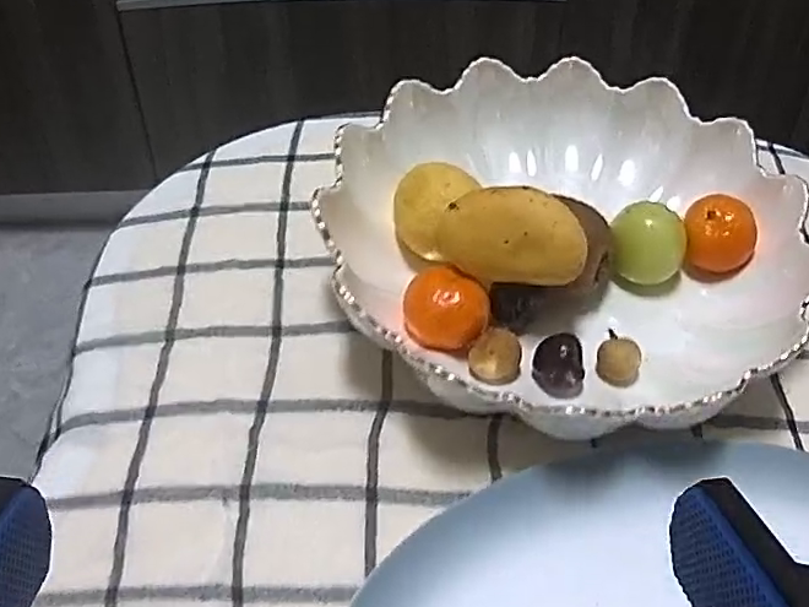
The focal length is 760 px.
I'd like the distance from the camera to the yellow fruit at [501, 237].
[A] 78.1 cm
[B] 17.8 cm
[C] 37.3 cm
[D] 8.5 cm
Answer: C
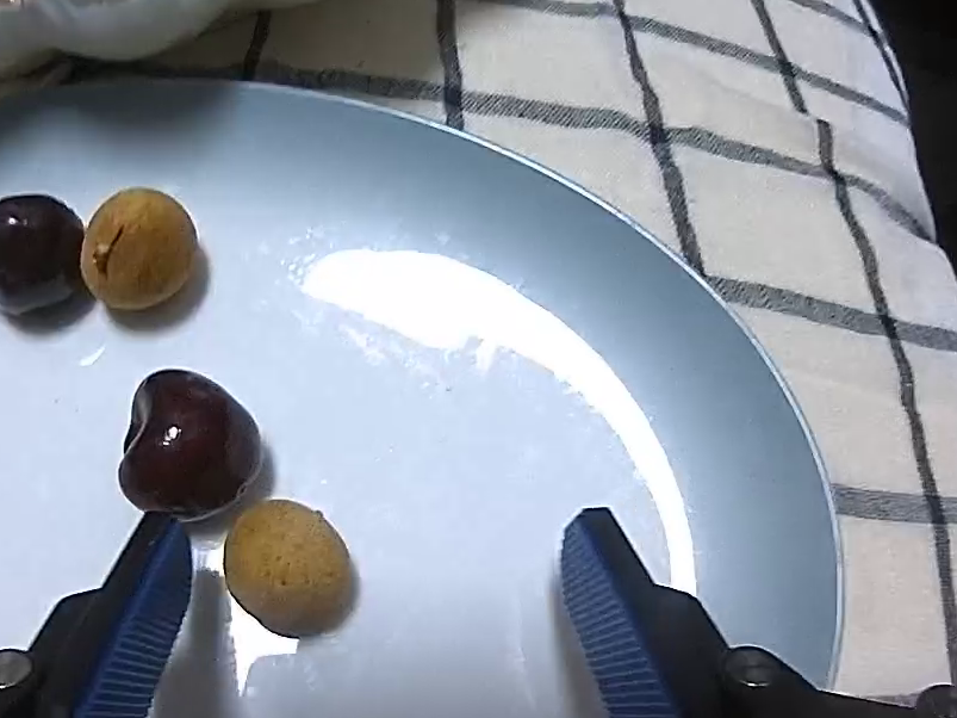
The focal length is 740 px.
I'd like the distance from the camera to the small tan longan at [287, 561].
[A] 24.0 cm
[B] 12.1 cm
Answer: B
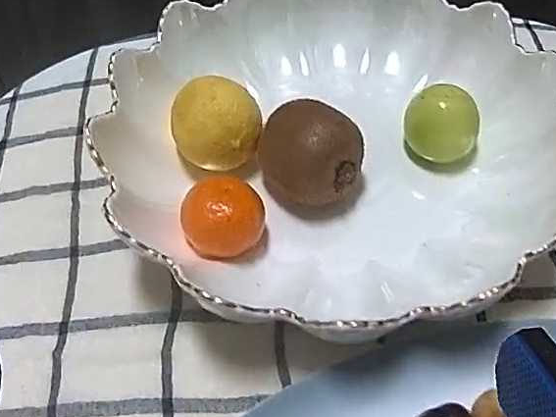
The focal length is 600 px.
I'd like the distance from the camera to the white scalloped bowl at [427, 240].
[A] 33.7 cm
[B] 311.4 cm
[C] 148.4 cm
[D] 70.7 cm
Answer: A
